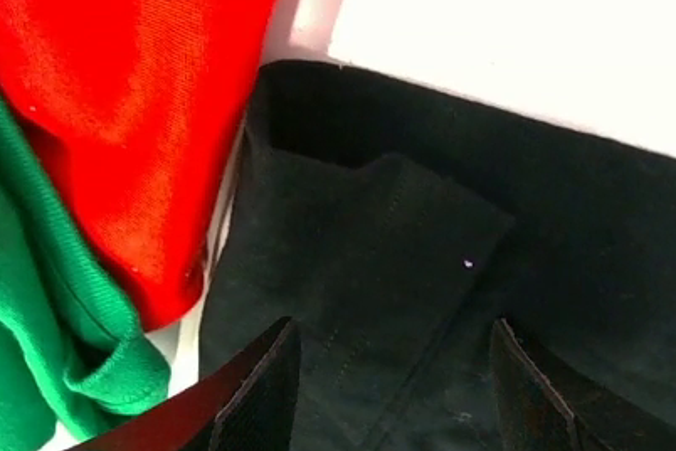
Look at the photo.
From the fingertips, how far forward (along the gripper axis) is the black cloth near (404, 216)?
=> 1.8 centimeters
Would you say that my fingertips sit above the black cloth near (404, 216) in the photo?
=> no
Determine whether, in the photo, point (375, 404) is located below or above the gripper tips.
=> below
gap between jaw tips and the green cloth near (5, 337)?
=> 8.8 centimeters
